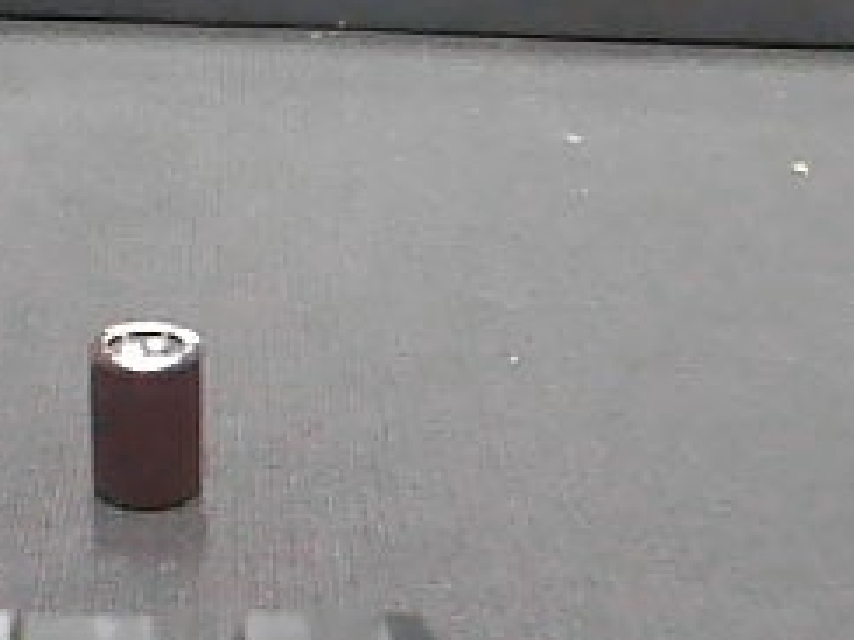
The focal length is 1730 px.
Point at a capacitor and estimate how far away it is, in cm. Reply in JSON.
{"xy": [148, 414], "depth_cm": 44.6}
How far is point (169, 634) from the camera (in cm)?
42.0
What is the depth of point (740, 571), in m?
0.437
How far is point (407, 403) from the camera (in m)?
0.517
